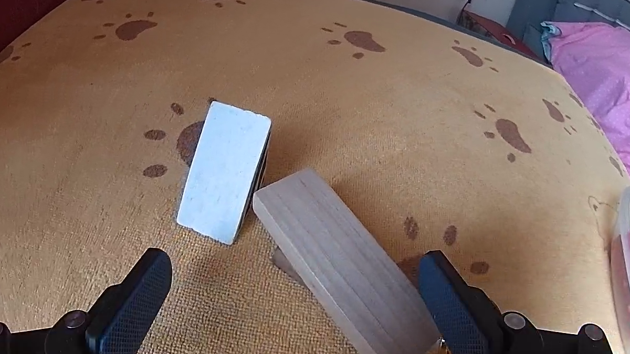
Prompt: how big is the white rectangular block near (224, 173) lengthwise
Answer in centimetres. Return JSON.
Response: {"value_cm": 5.8}

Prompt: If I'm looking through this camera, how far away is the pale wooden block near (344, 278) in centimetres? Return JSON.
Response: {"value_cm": 10.9}

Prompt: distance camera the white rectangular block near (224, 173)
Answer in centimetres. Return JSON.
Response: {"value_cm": 13.7}

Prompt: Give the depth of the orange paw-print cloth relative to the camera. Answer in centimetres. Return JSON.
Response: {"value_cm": 17.0}

